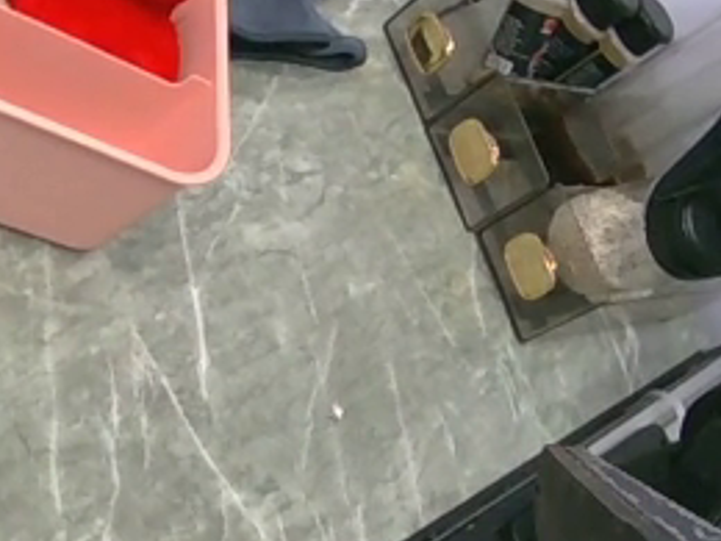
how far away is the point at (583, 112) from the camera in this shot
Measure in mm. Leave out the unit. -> 765
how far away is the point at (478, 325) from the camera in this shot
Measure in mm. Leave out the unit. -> 667
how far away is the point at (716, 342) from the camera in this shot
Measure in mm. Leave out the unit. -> 887
